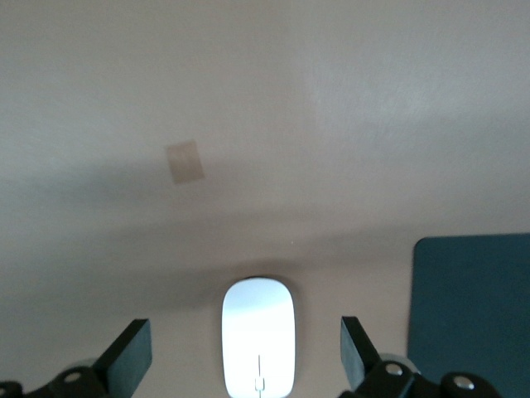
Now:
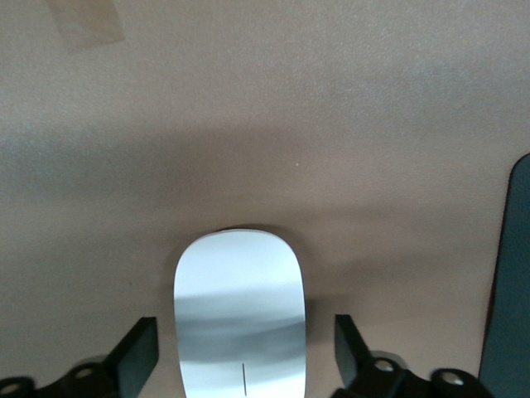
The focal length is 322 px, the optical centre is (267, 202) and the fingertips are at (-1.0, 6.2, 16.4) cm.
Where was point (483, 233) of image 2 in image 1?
[401, 282]
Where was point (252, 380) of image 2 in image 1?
[264, 366]
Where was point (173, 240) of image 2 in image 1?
[220, 283]
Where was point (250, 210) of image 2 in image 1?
[264, 265]
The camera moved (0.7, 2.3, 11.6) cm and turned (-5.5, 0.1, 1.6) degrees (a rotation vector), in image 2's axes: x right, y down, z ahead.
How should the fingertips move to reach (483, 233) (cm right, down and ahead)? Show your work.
In image 1: (401, 282)
Lens distortion: small
Without the rotation = (401, 282) rotated by (5.5, -0.1, -1.6) degrees = (400, 246)
Disparity in x = 400 − 483 = -83 px
Pixels from centre = 400 − 267 = 133 px
Depth = (focal length × move right − pixels from centre × move ahead) ÷ disparity = (322 × 0.7 − 133 × 11.6) ÷ (-83) = (225.4 − 1542.8) ÷ (-83) = -1317.4 ÷ (-83) = 15.9 cm
Right of the camera = (x − centre x) × depth ÷ focal length = (483 − 267) × 15.9 ÷ 322 = 10.7 cm
Down from the camera = (y − centre y) × depth ÷ focal length = (233 − 202) × 15.9 ÷ 322 = 1.5 cm
Offset = (right, down, depth) − fingertips = (10.7, 1.5, 15.9) − (-1.0, 6.2, 16.4) = (11.7, -4.7, -0.5) cm
Between the fingers? no
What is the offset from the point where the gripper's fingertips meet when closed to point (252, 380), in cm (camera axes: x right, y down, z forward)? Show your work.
In image 1: (264, 366)
Lens distortion: small
Without the rotation = (264, 366) rotated by (5.5, -0.1, -1.6) degrees = (268, 329)
Disparity in y = 329 − 380 = -51 px
Pixels from centre = 329 − 202 = 127 px
Depth = (focal length × move down − pixels from centre × move ahead) ÷ disparity = (322 × 2.3 − 127 × 11.6) ÷ (-51) = (740.6 − 1473.2) ÷ (-51) = -732.6 ÷ (-51) = 14.4 cm
Right of the camera = (x − centre x) × depth ÷ focal length = (252 − 267) × 14.4 ÷ 322 = -0.7 cm
Down from the camera = (y − centre y) × depth ÷ focal length = (380 − 202) × 14.4 ÷ 322 = 8.0 cm
Offset = (right, down, depth) − fingertips = (-0.7, 8.0, 14.4) − (-1.0, 6.2, 16.4) = (0.3, 1.8, -2.0) cm
Between the fingers? maybe
